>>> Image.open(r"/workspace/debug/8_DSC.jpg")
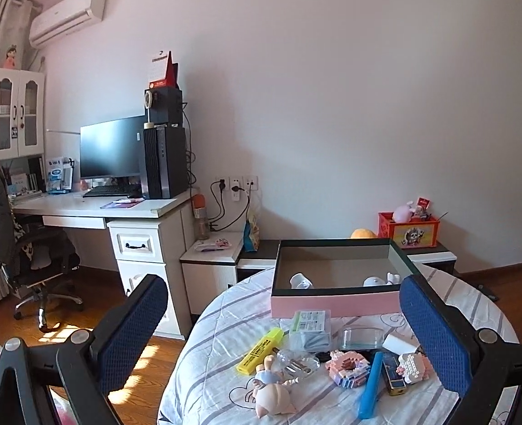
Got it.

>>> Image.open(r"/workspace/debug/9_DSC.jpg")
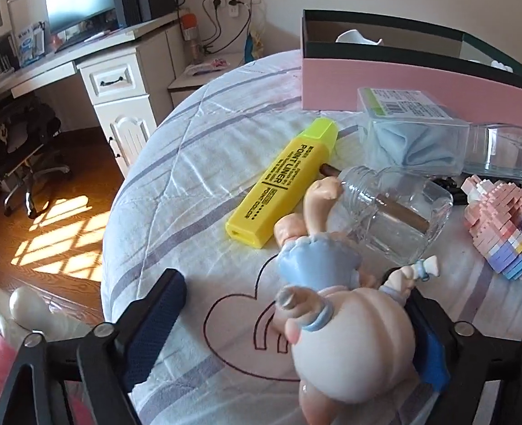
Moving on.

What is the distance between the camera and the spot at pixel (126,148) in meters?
About 1.12 meters.
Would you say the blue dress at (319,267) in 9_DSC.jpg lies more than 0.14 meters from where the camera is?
No.
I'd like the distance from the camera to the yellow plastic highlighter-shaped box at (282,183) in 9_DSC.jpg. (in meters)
About 0.14 meters.
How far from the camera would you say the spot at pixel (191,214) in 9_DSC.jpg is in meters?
About 0.15 meters.
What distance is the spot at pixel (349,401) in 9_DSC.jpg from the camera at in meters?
About 0.07 meters.
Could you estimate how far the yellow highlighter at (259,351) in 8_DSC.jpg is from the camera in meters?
About 0.37 meters.
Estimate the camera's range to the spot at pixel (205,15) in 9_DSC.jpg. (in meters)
About 1.11 meters.
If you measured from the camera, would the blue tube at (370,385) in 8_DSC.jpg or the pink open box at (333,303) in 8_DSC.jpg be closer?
The blue tube.
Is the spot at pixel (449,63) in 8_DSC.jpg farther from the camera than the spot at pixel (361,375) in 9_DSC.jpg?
Yes.
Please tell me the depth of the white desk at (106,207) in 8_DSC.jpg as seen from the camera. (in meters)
About 1.25 meters.
